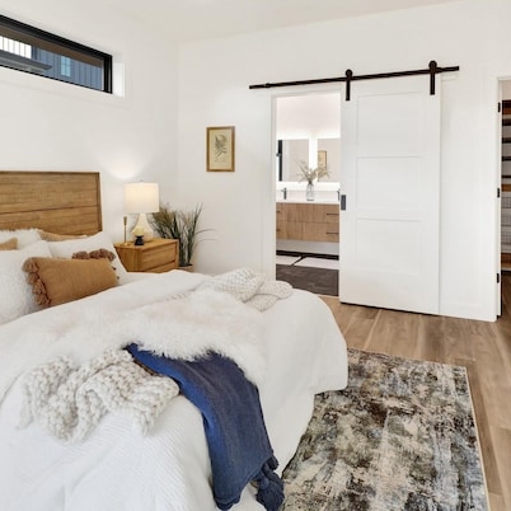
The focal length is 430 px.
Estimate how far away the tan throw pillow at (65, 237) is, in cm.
304.5
